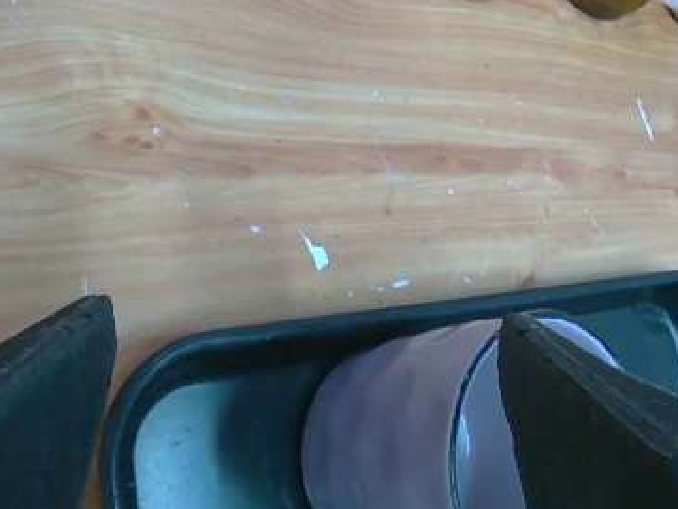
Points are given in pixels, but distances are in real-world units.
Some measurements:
Could you work out the distance between the spot at (322, 108) and the spot at (588, 432)?
Answer:
About 221 mm
Quick one: how much further out is the spot at (266, 80) than the purple cup at (400, 460)?
Answer:
About 74 mm
Is the spot at (108, 417) out past 480 mm from the camera?
Answer:
No
Tell me how far into the scene the spot at (322, 108) sits, measured from the camera.
Answer:
About 303 mm
Find the depth of the spot at (251, 164).
Answer:
About 279 mm
